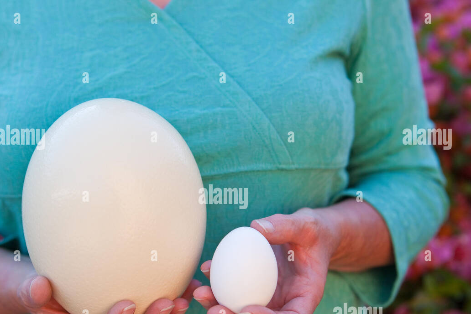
1. need width of the small chicken egg seen at (243, 270)
Use millimeters. No need to be exact.
45 mm
2. What's the distance to the large ostrich egg seen at (112, 209) from the camera position? Use millimeters. No need to be exact.
506 mm
3. Give the depth of the small chicken egg seen at (243, 270) relative to the camera. Use millimeters. No need to be exact.
522 mm
